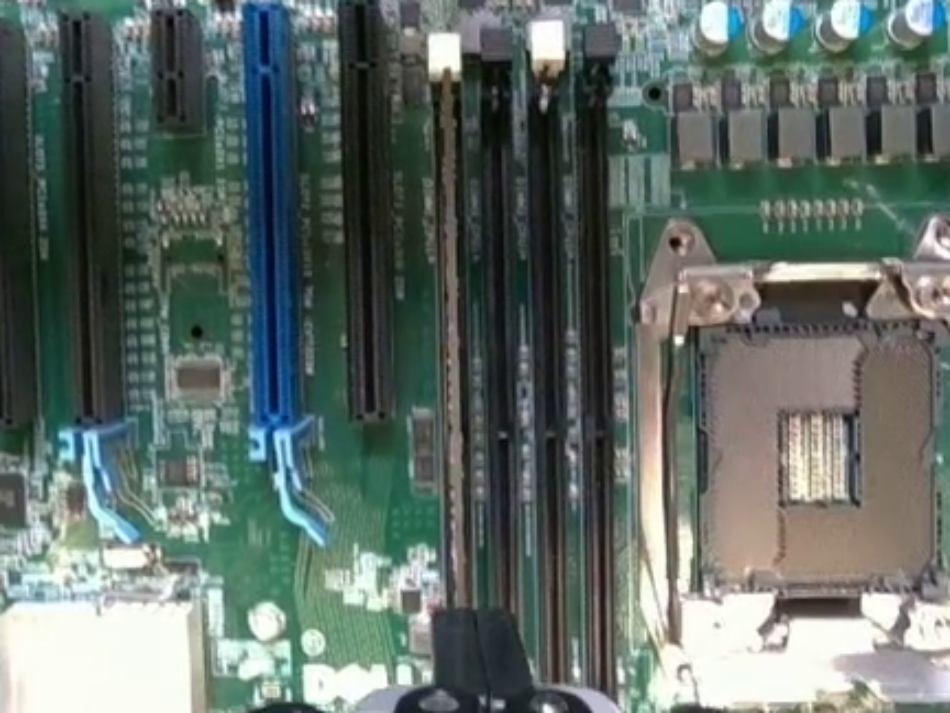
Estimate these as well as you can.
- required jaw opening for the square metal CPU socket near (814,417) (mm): 49
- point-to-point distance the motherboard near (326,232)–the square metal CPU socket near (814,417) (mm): 114
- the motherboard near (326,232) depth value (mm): 194
